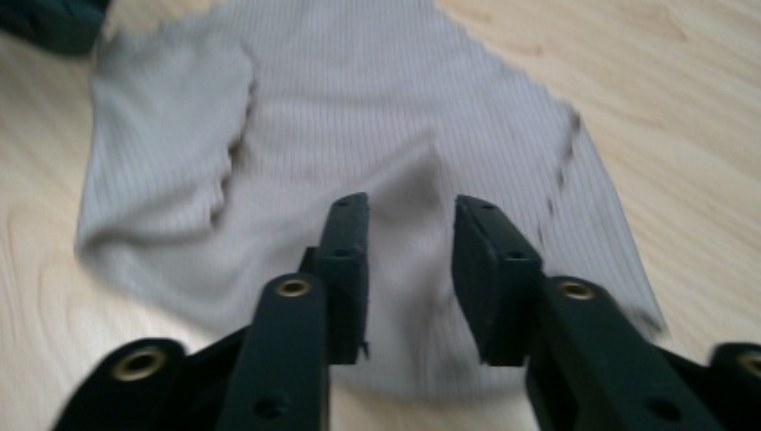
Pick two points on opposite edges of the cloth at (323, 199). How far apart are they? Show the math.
Actual size: about 21.3 cm
Edges: (83, 199), (616, 199)
Size in pixels = 616 - 83 = 533 px
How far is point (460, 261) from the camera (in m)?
0.10
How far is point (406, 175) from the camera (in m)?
0.15
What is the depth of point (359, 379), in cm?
12.6
